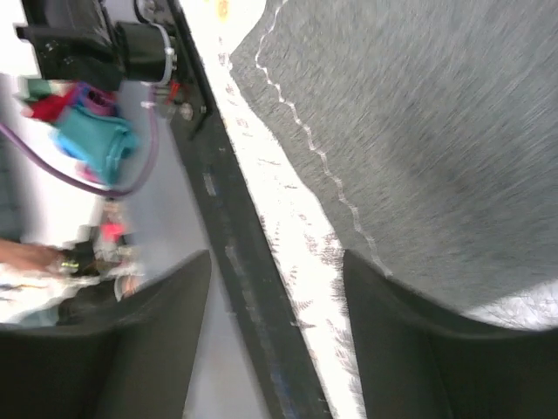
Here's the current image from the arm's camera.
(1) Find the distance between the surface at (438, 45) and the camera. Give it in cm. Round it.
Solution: 17cm
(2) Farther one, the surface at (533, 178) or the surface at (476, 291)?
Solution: the surface at (476, 291)
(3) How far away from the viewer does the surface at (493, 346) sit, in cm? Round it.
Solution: 4cm
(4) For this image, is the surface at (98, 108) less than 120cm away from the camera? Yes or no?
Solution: yes
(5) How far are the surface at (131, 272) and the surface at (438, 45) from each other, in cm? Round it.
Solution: 78cm
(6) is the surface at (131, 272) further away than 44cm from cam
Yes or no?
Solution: yes
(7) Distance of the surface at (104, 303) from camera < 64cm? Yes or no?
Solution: no
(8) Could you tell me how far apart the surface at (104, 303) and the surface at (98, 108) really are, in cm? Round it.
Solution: 52cm
